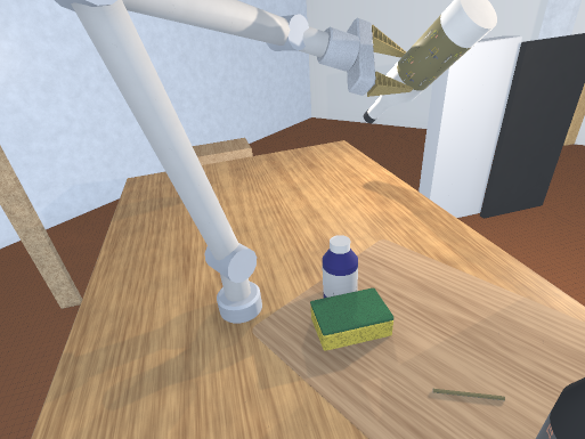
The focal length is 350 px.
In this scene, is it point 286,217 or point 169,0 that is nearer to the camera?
point 169,0

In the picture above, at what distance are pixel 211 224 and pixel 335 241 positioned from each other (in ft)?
0.60

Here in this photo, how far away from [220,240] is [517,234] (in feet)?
6.66

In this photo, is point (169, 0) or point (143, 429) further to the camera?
point (143, 429)

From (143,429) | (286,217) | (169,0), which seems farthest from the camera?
(286,217)

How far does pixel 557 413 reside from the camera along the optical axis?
255 millimetres

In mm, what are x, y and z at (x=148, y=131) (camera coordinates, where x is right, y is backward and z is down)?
(-149, -357, -90)

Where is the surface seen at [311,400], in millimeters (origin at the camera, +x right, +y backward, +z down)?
(23, -409, 219)

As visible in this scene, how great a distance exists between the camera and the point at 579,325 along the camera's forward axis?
48.2 cm

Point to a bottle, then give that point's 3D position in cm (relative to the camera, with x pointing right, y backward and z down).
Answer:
[340, 268], at (6.8, -50.3, 7.2)

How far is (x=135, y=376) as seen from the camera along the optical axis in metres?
0.45

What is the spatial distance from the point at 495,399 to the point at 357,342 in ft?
0.55

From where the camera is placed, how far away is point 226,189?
38.26 inches

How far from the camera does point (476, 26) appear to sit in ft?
1.85

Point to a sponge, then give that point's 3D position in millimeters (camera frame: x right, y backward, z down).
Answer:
[351,318], at (80, -471, 137)

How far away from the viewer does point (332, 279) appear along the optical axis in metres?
0.52

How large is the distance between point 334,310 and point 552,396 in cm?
26.2

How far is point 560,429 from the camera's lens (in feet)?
0.82

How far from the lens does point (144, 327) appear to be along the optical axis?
1.745ft
